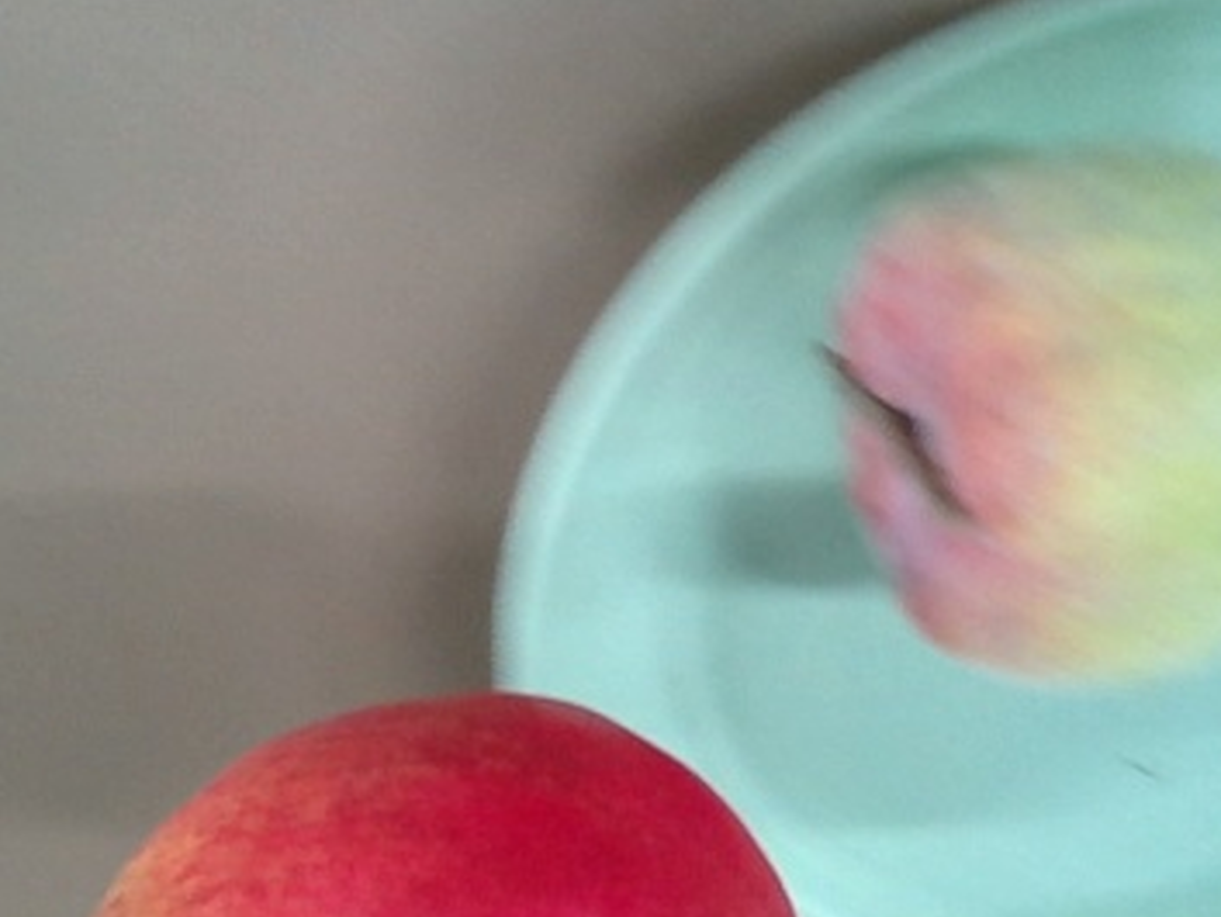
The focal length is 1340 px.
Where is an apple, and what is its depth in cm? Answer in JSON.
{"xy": [1105, 354], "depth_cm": 16.6}
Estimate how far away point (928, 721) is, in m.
0.261
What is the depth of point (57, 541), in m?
0.250
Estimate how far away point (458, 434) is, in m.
0.241
